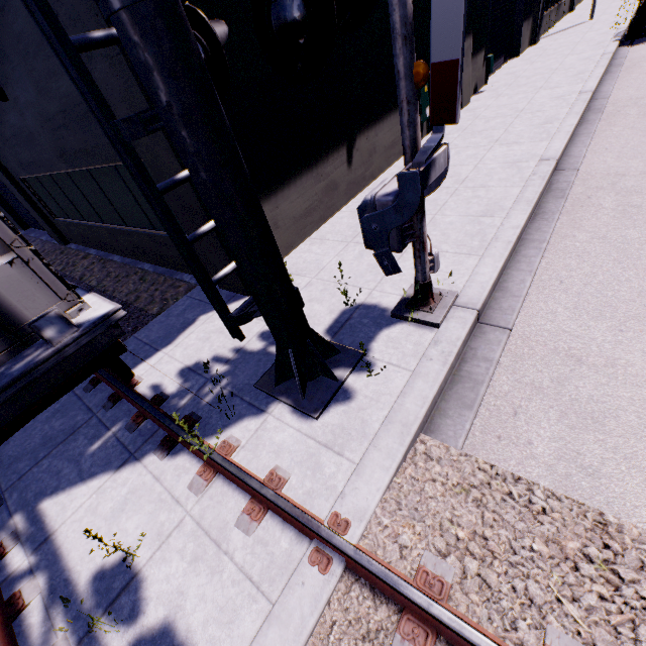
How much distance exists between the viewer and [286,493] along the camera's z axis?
123 inches

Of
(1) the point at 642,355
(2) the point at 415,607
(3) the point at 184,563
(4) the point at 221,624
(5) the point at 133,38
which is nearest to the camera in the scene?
(5) the point at 133,38

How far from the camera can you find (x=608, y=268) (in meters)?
4.50

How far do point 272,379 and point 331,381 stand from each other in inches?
32.3

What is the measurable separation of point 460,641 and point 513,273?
14.4 ft

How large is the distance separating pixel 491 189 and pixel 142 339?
7369 mm

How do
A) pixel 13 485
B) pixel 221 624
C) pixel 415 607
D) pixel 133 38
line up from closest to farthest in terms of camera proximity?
pixel 133 38
pixel 415 607
pixel 221 624
pixel 13 485

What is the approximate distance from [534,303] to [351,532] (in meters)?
3.73

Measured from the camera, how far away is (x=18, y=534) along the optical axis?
3561 mm

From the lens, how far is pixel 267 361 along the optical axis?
4.54 meters

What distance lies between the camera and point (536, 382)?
356 cm

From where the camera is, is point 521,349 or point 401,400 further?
point 521,349

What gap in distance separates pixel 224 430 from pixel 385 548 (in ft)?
7.10

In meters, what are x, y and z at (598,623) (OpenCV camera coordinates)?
(1.75, 1.91, 2.05)

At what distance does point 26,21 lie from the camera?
4.73m

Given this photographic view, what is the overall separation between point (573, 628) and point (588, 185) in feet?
23.4

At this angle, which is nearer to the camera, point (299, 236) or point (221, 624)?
point (221, 624)

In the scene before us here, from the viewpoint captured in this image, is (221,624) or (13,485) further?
(13,485)

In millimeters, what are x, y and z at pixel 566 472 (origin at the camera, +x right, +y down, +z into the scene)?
(2159, 1328, 2861)

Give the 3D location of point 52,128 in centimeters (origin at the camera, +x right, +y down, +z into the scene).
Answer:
(-554, -399, 663)

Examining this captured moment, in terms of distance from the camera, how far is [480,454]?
316cm

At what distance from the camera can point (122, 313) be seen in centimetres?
378

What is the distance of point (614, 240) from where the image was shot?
4887 millimetres
